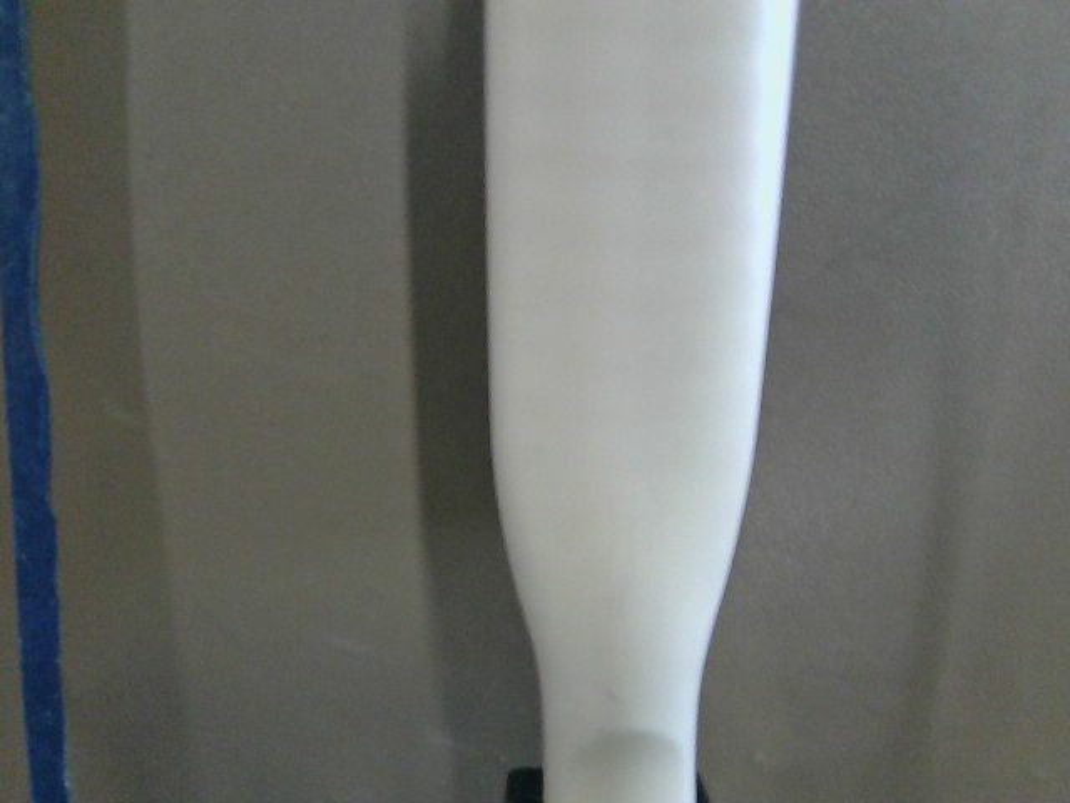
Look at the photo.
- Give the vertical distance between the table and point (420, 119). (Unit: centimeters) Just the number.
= 0.0
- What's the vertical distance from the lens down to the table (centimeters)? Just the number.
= 16.4
